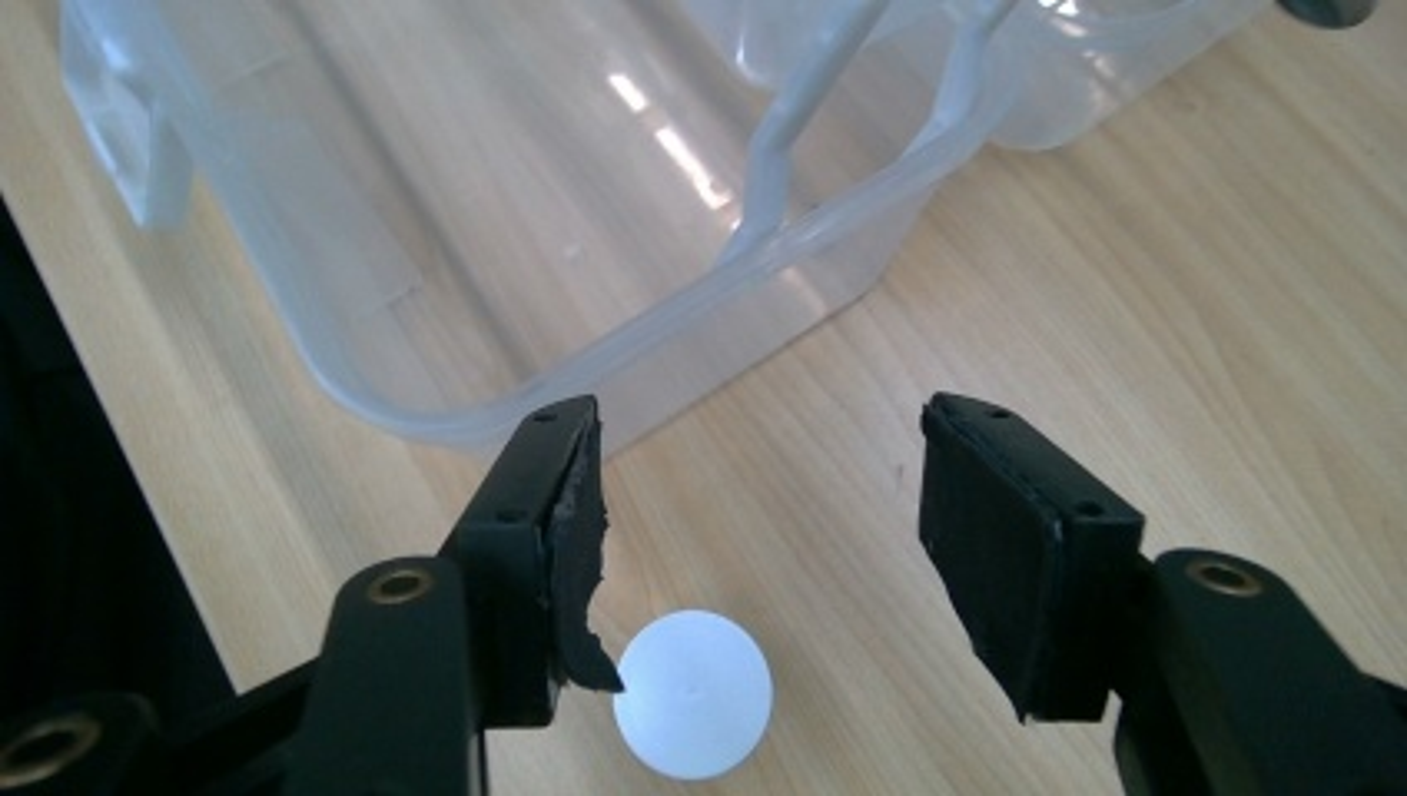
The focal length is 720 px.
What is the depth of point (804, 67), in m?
0.30
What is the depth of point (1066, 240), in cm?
27.8
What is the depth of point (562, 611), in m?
0.07
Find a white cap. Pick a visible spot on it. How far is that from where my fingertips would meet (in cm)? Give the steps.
Where the fingertips would meet: at (759, 440), depth ≈ 11.2 cm
White cap: at (695, 694), depth ≈ 17.6 cm
Ahead = object depth - fingertip depth = 17.6 - 11.2 = 6.4 cm
Right of the fingertips ≈ -1.1 cm
Down from the fingertips ≈ 6.6 cm
Total distance = √(ahead² + right² + down²) = √(6.4² + (-1.1)² + 6.6²) = 9.3 cm
